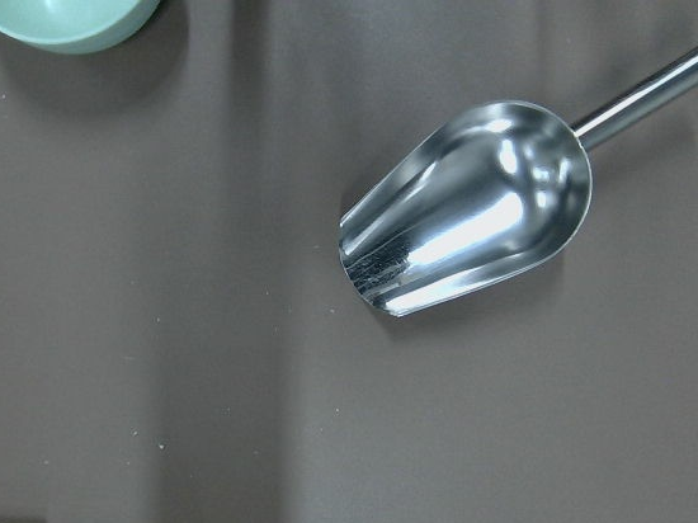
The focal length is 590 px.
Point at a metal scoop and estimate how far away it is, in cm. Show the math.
Position in the image: (490, 196)
Edge pixels: (497, 102), (559, 251)
Size in the image = sqrt((559 - 497)^2 + (251 - 102)^2) = 161 px
Actual size ≈ 9.3 cm
Depth = focal length * actual size / size in the image = 590 * 9.3 / 161 = 34.1 cm
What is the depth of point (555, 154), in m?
0.333
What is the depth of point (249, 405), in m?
0.382
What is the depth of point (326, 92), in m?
0.382
